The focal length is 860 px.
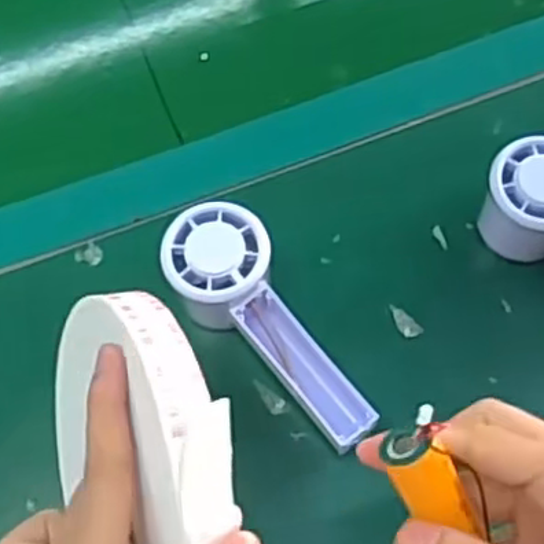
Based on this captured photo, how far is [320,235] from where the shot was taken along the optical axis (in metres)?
0.523

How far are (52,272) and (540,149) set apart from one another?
0.972ft

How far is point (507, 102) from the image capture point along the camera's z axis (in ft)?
1.790

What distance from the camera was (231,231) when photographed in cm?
46.5

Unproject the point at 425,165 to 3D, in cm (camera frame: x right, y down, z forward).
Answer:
(9.5, -6.6, 52.6)

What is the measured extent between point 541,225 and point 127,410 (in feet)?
0.867

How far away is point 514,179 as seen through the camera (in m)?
0.470

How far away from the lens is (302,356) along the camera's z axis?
46.2 centimetres

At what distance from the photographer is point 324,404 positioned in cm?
45.7

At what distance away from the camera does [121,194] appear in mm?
540

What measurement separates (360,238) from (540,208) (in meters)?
0.111

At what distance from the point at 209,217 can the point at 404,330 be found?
13.2 centimetres

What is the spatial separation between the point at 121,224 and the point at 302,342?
0.147 metres

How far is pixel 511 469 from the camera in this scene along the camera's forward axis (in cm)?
28.6

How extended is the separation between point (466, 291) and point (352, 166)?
104 mm

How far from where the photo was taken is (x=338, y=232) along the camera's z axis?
0.523 m

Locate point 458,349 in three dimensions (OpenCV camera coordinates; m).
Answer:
(0.109, 0.045, 0.495)

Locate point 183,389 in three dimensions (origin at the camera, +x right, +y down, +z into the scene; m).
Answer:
(-0.030, 0.040, 0.296)
